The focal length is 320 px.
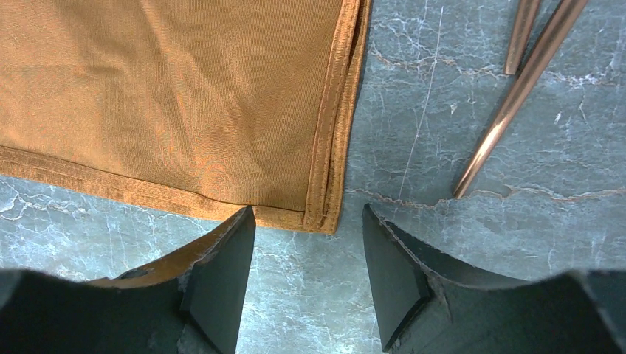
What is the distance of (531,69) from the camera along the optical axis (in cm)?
11.9

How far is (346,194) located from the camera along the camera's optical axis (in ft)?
0.505

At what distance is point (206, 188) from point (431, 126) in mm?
117

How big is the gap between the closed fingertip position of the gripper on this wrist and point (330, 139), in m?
0.036

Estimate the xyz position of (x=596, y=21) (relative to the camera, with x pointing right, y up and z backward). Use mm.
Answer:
(105, 58, -117)

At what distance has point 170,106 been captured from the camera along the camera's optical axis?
0.166m

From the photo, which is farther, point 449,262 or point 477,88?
point 477,88

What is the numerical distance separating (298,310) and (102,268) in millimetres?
131

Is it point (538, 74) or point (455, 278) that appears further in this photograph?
point (538, 74)

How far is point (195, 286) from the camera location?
74 mm

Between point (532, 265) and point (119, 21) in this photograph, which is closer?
point (532, 265)

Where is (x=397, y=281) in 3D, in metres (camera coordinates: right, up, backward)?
(0.025, -0.030, -0.091)

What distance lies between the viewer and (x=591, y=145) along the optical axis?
4.94 inches

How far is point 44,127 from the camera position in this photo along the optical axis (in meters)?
0.190

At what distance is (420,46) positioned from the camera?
0.132 metres

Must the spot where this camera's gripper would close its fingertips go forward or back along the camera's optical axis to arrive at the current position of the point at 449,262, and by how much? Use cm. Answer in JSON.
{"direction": "back", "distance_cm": 6.5}

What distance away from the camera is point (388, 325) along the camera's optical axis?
0.336ft

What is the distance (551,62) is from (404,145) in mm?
63

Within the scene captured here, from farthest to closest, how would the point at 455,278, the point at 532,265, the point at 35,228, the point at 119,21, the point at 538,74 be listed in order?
the point at 35,228 → the point at 119,21 → the point at 532,265 → the point at 538,74 → the point at 455,278

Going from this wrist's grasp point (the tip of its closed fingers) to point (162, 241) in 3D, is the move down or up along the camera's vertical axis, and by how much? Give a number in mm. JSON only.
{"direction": "down", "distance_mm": 21}

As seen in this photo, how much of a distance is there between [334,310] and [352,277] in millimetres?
23

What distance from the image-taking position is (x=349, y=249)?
16.0 cm

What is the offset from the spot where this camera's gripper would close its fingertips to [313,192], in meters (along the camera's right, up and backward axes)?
(0.003, 0.010, -0.008)

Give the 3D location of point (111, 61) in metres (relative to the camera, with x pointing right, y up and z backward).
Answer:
(-0.107, 0.062, -0.169)

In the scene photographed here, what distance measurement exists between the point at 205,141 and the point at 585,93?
167mm

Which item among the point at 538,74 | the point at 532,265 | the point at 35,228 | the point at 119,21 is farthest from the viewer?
the point at 35,228

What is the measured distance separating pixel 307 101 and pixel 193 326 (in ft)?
0.348
